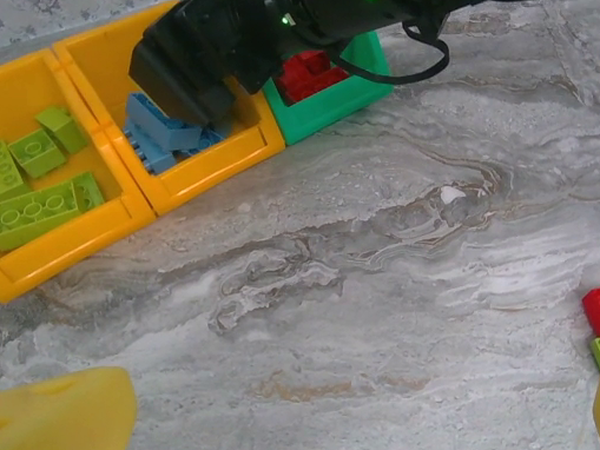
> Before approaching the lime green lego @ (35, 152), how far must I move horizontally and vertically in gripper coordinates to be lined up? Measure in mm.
To line the gripper up with the lime green lego @ (35, 152) in its own frame, it should move 285 millimetres left and 46 millimetres down.
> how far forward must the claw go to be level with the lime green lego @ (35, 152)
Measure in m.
Estimated 0.313 metres.
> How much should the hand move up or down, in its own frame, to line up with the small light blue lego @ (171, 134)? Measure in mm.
In the gripper frame, the vertical correction needed to align with the small light blue lego @ (171, 134) is 26 millimetres down.
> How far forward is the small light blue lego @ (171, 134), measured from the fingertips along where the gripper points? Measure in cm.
Approx. 29.6 centimetres.
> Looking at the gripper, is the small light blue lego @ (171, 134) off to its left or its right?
left
